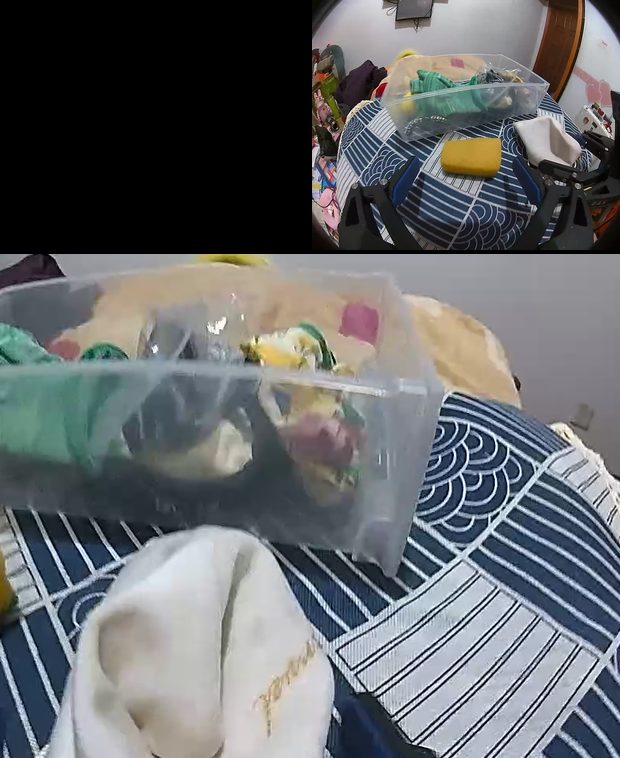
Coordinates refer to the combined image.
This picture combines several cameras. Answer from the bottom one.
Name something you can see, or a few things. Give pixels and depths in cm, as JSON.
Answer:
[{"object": "white drawstring pouch", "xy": [196, 723], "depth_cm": 8.2}]

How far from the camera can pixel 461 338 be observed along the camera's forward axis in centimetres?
72.8

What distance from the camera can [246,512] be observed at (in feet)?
0.579

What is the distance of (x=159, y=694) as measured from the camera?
8.2 cm

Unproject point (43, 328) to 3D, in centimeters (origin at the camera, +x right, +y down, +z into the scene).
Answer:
(-17.0, -12.7, 28.2)

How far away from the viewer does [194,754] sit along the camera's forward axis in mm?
80

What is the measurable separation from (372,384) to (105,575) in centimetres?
11.4

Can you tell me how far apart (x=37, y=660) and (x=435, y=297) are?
154.6 centimetres

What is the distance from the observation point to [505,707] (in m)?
0.140

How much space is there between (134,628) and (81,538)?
11.2 cm

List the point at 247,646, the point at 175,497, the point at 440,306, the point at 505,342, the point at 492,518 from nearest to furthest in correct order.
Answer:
the point at 247,646 → the point at 175,497 → the point at 492,518 → the point at 440,306 → the point at 505,342

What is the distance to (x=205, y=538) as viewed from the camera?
10.4cm

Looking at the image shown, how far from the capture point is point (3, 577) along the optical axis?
0.136 metres

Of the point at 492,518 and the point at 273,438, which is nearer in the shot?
the point at 273,438

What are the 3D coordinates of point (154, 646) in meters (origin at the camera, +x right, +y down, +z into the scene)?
(-0.028, 0.026, 0.085)

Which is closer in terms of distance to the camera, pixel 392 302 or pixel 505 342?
pixel 392 302

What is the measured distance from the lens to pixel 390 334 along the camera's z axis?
0.749 ft

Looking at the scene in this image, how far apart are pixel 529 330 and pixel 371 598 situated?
1587mm
